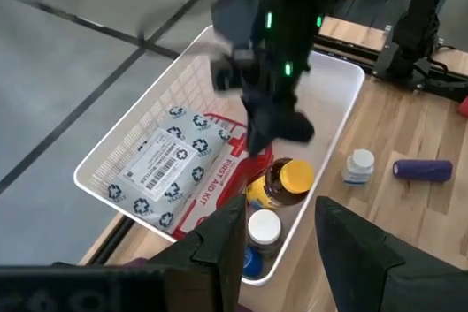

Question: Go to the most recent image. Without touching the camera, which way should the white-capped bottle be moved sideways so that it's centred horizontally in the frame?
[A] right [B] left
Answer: B

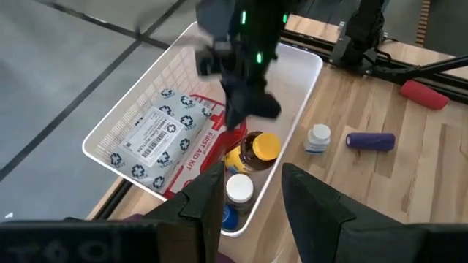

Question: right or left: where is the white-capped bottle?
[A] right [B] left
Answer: A

